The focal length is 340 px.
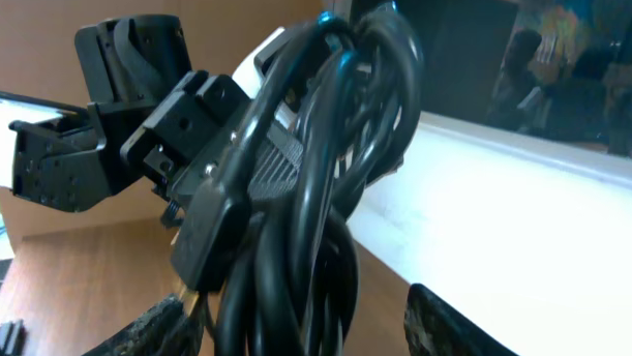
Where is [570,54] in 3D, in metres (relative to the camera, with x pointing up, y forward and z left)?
(0.345, 0.946, -0.709)

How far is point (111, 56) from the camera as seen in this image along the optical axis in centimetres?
22.1

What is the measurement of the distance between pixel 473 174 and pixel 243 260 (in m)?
0.640

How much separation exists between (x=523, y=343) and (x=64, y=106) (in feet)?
2.395

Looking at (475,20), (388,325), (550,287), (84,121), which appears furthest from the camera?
(475,20)

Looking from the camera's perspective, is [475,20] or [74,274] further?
[475,20]

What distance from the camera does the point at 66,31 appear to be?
28.53 inches

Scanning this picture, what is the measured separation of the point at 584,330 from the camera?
0.502m

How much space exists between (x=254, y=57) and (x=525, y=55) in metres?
1.084

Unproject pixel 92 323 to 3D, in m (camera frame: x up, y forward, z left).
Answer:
(-0.264, 0.596, 0.406)

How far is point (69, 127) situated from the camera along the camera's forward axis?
0.252 m

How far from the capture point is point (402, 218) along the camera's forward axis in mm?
806

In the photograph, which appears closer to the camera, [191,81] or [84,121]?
[191,81]

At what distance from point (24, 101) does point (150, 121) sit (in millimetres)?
171

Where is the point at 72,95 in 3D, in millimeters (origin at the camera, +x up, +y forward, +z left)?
(192, 769, 569)

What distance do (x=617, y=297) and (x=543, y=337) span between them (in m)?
0.135

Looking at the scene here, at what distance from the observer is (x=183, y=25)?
83.8 cm

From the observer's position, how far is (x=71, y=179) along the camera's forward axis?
0.230 m

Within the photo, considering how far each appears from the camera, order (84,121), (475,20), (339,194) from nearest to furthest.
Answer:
(339,194), (84,121), (475,20)

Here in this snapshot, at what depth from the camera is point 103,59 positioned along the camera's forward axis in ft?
0.735

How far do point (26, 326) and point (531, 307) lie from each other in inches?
34.29

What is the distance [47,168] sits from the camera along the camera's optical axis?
22.9 centimetres

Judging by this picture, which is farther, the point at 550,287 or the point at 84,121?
the point at 550,287
